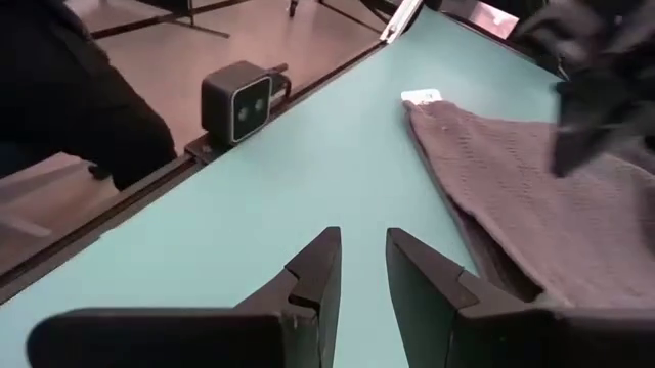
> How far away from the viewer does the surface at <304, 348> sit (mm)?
50 millimeters.
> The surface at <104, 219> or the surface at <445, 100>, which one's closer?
The surface at <104, 219>.
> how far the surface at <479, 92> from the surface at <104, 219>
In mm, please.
433 millimeters.
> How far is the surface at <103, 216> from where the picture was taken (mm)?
193 millimeters.
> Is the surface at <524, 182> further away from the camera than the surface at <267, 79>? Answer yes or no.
Yes.
